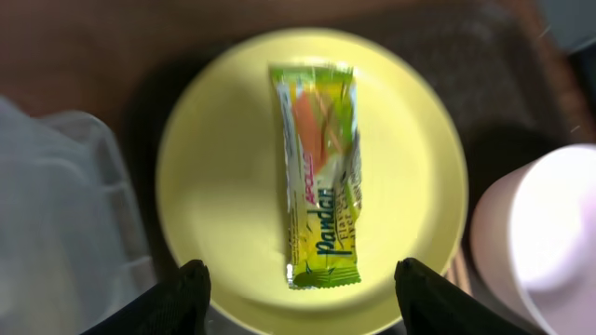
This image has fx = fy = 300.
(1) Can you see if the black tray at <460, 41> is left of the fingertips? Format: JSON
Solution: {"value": false}
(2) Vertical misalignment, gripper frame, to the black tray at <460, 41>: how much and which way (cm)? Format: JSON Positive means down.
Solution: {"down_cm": -5.8}
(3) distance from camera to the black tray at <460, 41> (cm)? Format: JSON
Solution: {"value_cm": 23.8}
